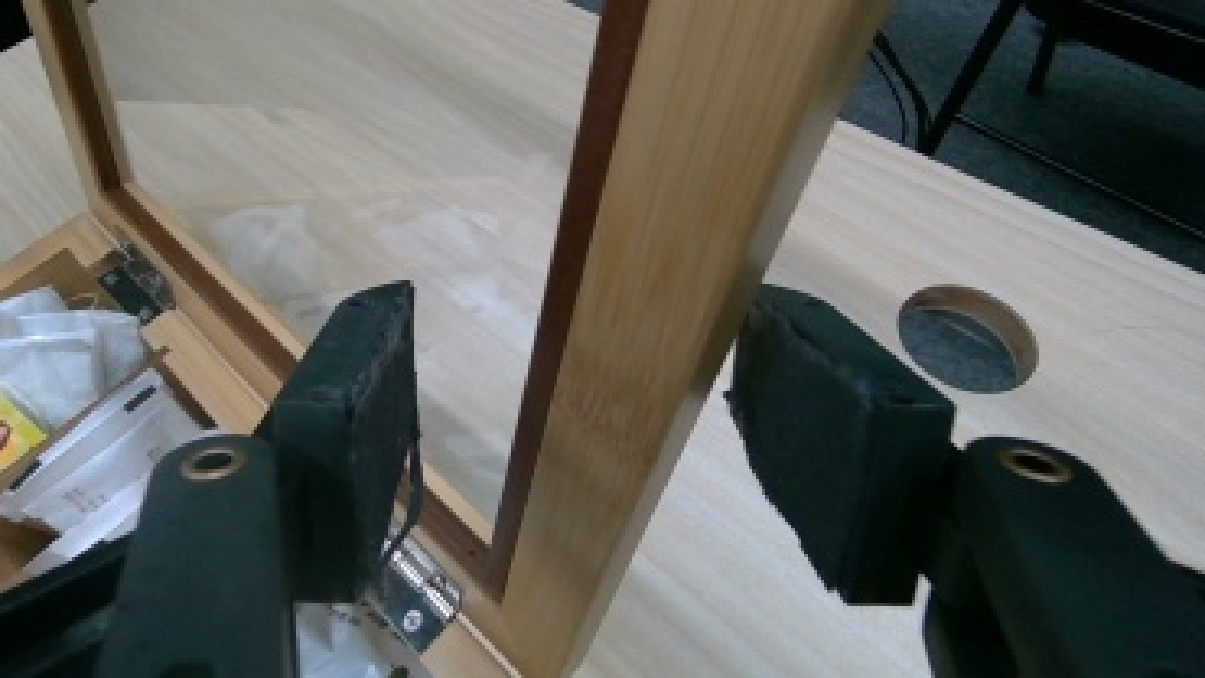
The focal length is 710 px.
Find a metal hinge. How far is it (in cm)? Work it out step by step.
Position in the image: (415, 601)
Edges: (389, 620), (442, 567)
Size in pixels = √((442 − 389)² + (620 − 567)²) = 75 px
Real size ≈ 1.9 cm
Distance = focal length × real size / size in pixels = 710 × 1.9 / 75 = 18.0 cm
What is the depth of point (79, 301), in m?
0.25
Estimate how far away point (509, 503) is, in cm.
13.2
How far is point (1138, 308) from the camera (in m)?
0.28
